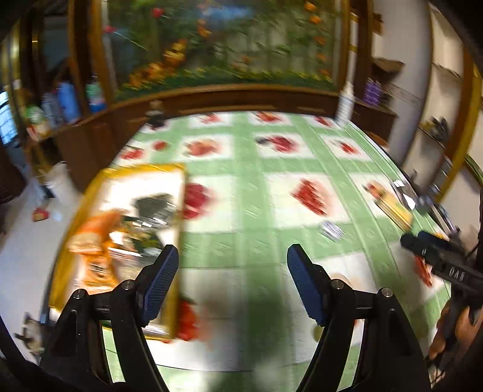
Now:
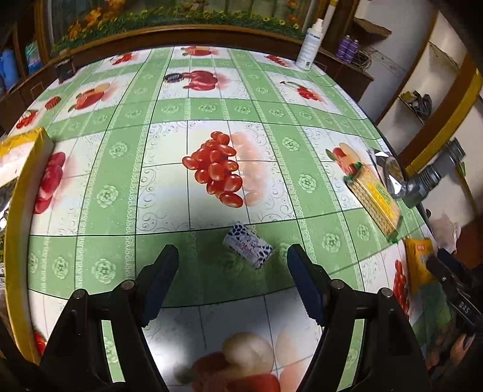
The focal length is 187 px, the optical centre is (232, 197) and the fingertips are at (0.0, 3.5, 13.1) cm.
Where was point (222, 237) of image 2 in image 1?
[319, 229]
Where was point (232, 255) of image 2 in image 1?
[325, 236]
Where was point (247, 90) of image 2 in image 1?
[312, 151]
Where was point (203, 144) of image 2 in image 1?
[298, 185]
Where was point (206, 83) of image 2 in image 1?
[285, 147]
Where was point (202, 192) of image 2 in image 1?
[304, 209]
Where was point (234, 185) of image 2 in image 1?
[319, 206]
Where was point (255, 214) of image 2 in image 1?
[332, 219]
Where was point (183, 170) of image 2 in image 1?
[292, 198]
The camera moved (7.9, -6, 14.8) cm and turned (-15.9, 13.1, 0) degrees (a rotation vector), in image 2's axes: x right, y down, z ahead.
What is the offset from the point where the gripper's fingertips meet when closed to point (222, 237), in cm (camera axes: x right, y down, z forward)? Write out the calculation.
Match in image 1: (319, 229)
Lens distortion: too large to triangulate
Depth ≈ 14.5 cm
Right of the camera = (x − centre x) × depth ÷ focal length = (222 − 232) × 14.5 ÷ 187 = -0.8 cm
Down from the camera = (y − centre y) × depth ÷ focal length = (237 − 197) × 14.5 ÷ 187 = 3.1 cm
Offset = (right, down, depth) − fingertips = (-0.8, 3.1, 14.5) − (0.0, 3.5, 13.1) = (-0.8, -0.4, 1.4) cm
Would closing now pinch that exact spot? maybe
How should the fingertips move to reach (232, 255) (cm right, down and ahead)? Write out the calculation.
Match in image 1: (325, 236)
Lens distortion: too large to triangulate
Depth ≈ 13.8 cm
Right of the camera = (x − centre x) × depth ÷ focal length = (232 − 232) × 13.8 ÷ 187 = 0.0 cm
Down from the camera = (y − centre y) × depth ÷ focal length = (255 − 197) × 13.8 ÷ 187 = 4.3 cm
Offset = (right, down, depth) − fingertips = (0.0, 4.3, 13.8) − (0.0, 3.5, 13.1) = (0.0, 0.8, 0.7) cm
Would closing now pinch that exact spot? maybe
